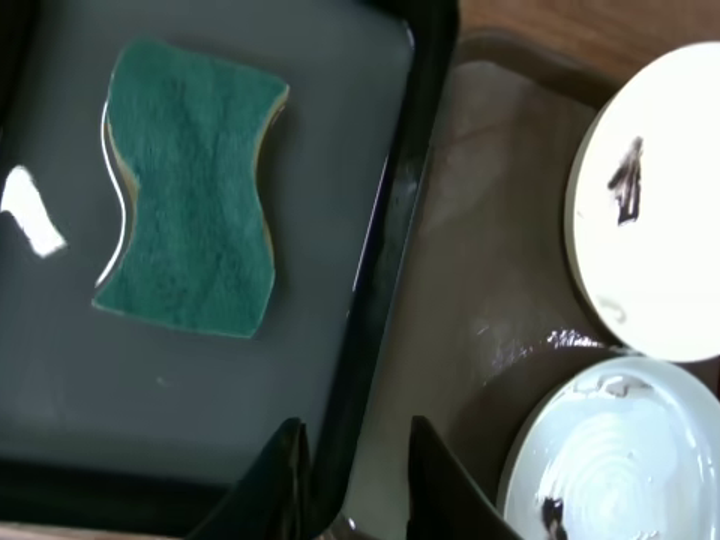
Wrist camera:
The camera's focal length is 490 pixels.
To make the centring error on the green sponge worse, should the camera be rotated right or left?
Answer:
right
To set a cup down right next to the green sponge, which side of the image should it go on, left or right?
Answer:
left
